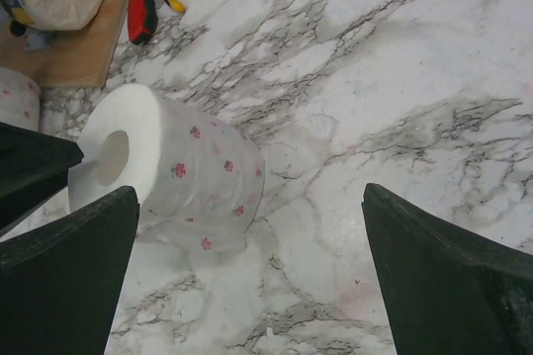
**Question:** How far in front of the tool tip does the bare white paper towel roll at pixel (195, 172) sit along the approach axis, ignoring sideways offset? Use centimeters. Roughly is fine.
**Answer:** 7 cm

